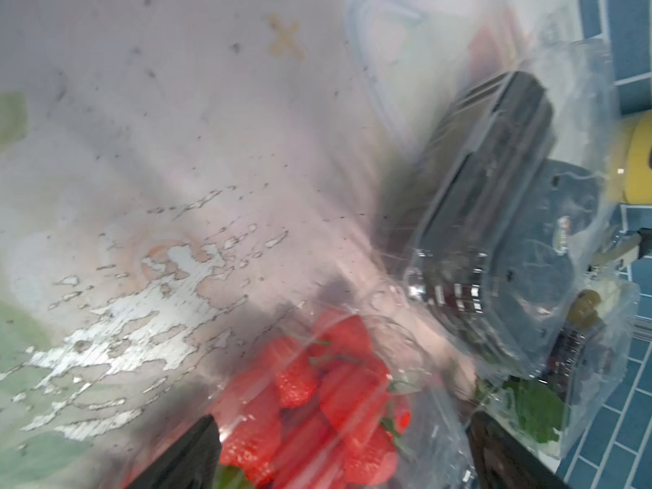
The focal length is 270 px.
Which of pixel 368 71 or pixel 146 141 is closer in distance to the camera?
pixel 146 141

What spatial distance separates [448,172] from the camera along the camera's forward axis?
162mm

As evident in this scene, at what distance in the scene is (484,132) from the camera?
0.541 feet

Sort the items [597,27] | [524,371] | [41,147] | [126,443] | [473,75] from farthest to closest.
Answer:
[597,27]
[473,75]
[524,371]
[126,443]
[41,147]

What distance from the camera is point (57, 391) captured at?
0.134m

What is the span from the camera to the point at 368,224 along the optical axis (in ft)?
0.680

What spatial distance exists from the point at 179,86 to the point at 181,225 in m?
0.063

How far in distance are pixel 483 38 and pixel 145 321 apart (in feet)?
1.056

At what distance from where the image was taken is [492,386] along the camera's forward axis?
0.901 feet

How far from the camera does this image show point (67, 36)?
0.407ft

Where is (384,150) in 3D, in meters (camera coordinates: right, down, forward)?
(0.044, -0.064, 0.205)

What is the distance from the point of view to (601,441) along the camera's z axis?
0.536 m

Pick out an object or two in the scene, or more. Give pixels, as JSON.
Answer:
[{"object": "strawberries", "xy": [333, 402]}]

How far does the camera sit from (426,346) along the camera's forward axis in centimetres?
26.0

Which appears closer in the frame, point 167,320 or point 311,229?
point 167,320

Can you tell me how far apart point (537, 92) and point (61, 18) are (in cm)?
24.9

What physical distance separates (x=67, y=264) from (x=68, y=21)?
94mm

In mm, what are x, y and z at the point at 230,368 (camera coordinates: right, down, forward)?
(-59, 73, 171)
